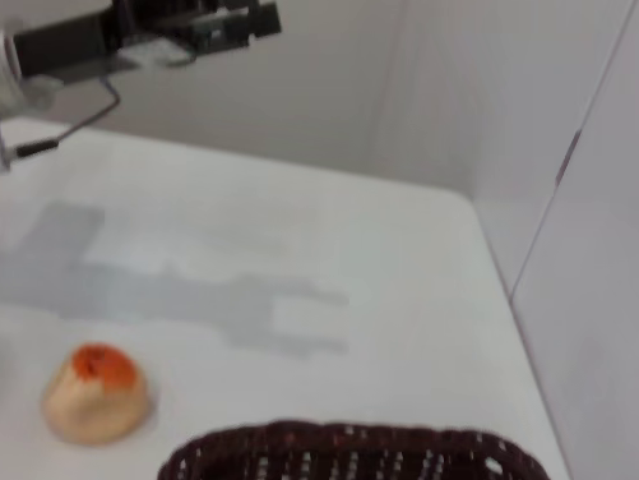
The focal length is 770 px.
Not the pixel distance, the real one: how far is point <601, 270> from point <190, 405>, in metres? They're about 0.293 m apart.
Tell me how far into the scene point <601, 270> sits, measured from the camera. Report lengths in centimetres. Roughly 52.5 cm.
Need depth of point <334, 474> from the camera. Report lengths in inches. I'd say 15.7 in.
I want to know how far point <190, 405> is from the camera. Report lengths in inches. 20.2 in, roughly.
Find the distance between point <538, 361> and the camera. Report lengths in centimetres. Estimated at 60.7 cm.
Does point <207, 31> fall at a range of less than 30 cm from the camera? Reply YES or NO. NO
